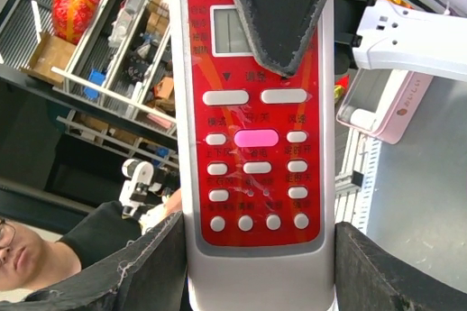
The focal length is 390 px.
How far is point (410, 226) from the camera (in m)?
0.65
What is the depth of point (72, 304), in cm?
6.1
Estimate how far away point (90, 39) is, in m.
3.40
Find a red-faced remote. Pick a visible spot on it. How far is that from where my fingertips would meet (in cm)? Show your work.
Where the fingertips would meet: pixel (261, 221), depth ≈ 14.9 cm
Red-faced remote: pixel (255, 116), depth ≈ 12.7 cm
Forward = object depth − fingertip depth = 12.7 − 14.9 = -2.2 cm
Right of the fingertips ≈ -0.2 cm
Down from the fingertips ≈ -3.6 cm
Total distance = √(forward² + right² + down²) = √((-2.2)² + (-0.2)² + (-3.6)²) = 4.2 cm
